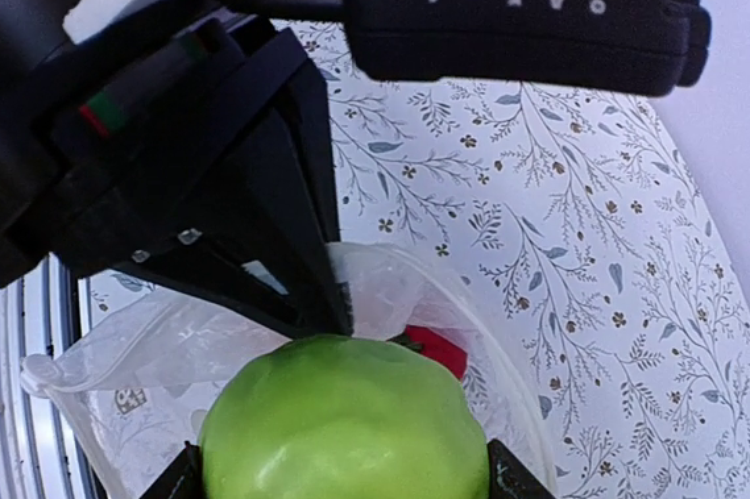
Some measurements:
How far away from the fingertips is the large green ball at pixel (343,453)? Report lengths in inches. 1.1
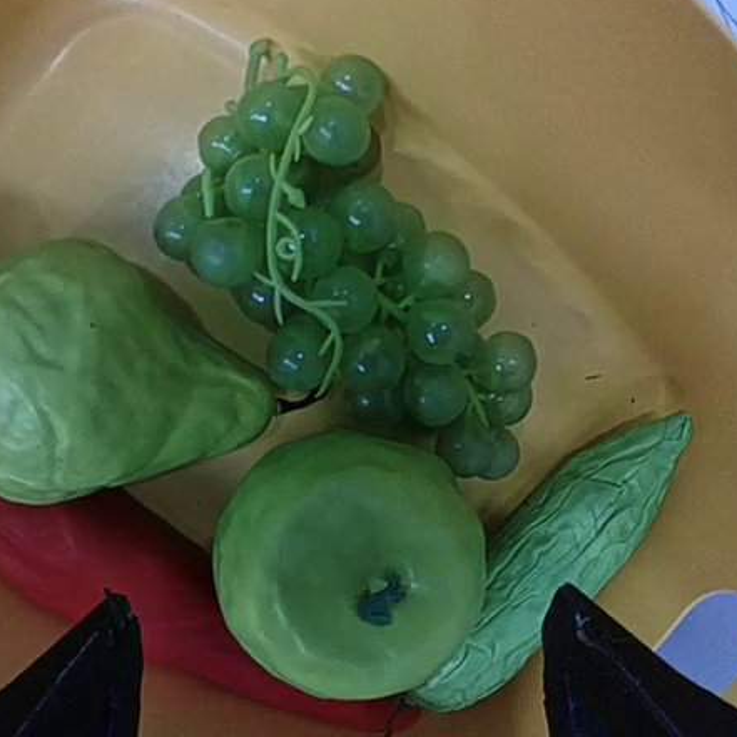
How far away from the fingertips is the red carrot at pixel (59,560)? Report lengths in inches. 3.6
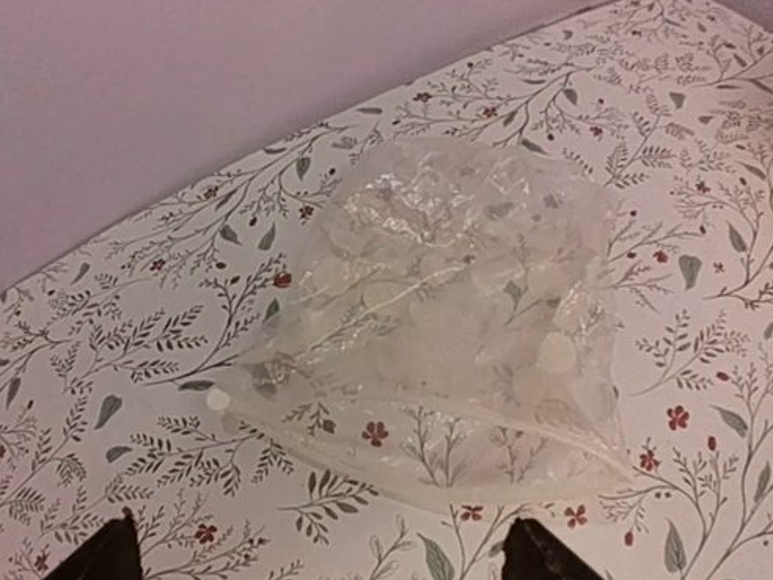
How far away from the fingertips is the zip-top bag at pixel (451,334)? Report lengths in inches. 11.1
